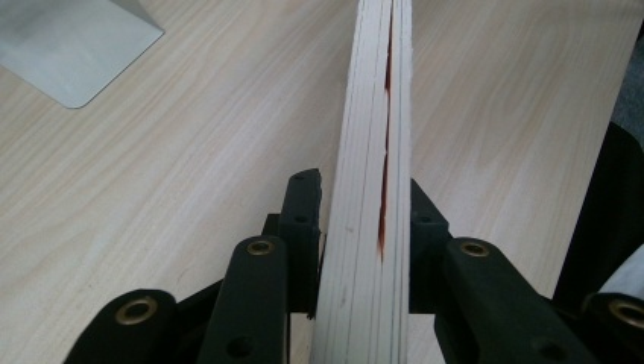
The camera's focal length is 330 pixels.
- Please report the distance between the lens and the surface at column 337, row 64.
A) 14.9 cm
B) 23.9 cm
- B)
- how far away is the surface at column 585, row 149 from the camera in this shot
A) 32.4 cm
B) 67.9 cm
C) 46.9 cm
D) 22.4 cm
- D)
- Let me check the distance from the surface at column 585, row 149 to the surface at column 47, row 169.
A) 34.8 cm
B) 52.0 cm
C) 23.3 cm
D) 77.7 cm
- A)
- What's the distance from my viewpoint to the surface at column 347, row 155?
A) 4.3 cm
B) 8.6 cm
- B)
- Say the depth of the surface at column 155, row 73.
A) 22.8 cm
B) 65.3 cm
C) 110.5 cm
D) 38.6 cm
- A)
